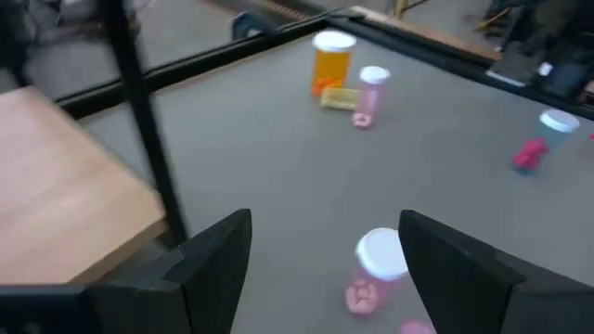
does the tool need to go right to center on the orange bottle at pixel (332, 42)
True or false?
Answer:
True.
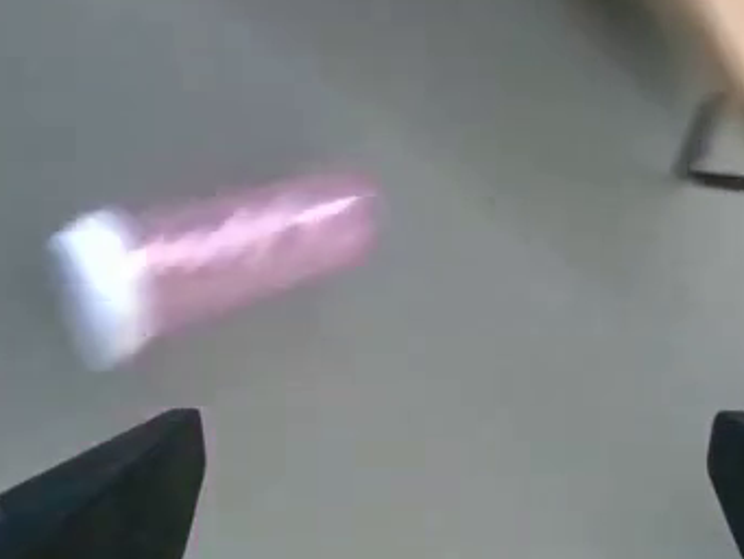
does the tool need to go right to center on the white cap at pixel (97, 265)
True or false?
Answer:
False.
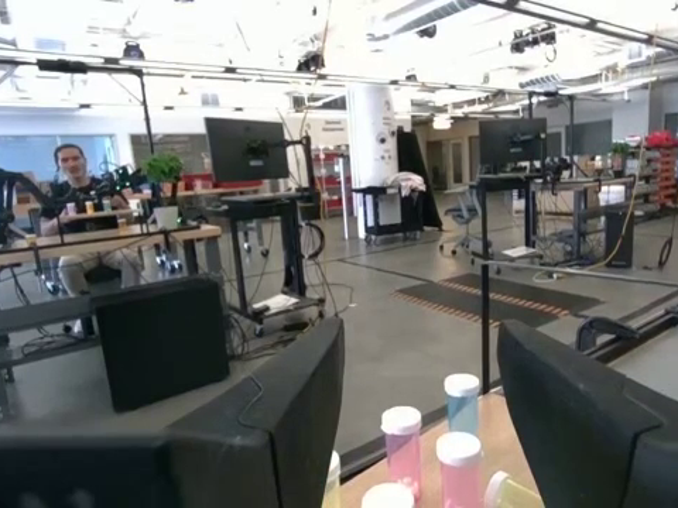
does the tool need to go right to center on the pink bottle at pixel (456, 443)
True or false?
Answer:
True.
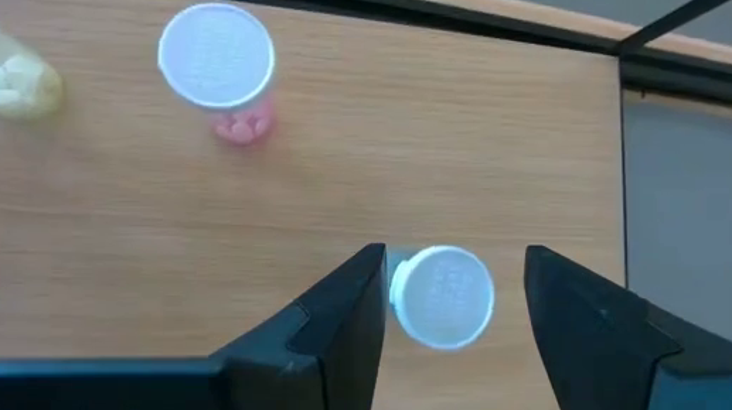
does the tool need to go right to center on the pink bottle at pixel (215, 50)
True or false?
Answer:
False.
